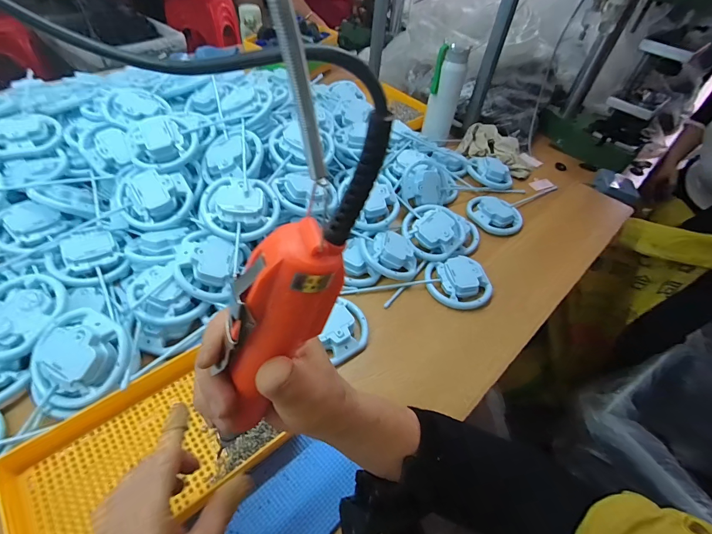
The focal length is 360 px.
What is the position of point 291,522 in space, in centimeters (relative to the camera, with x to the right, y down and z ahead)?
(-6.3, 24.9, 34.8)

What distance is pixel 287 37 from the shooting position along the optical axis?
0.333 ft

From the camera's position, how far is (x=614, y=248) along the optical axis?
0.94 m

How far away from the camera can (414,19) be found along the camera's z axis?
989 millimetres

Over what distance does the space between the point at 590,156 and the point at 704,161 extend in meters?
0.36

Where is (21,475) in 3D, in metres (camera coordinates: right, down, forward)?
(-0.316, 0.197, 0.338)

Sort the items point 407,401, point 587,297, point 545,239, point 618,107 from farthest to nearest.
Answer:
point 587,297 → point 618,107 → point 545,239 → point 407,401

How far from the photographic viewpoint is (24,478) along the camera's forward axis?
1.110 feet

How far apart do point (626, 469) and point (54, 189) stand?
1227mm

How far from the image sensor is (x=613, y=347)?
1037 mm

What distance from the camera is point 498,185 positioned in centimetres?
76.5

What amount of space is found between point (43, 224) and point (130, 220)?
0.392 feet

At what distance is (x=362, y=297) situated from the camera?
0.54m

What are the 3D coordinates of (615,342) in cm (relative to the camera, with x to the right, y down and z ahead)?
(75.4, 22.1, 103.7)

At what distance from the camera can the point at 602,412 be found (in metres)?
0.85

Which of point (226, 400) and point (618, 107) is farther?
point (618, 107)

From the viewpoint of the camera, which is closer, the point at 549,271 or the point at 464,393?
the point at 464,393

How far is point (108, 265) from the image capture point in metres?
0.50

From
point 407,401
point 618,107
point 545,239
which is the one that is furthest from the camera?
point 618,107

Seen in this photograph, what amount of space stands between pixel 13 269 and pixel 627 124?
130.4 centimetres

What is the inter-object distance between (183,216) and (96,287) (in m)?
0.15

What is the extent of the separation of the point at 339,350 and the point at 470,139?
0.65m

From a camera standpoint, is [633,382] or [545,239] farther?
[633,382]
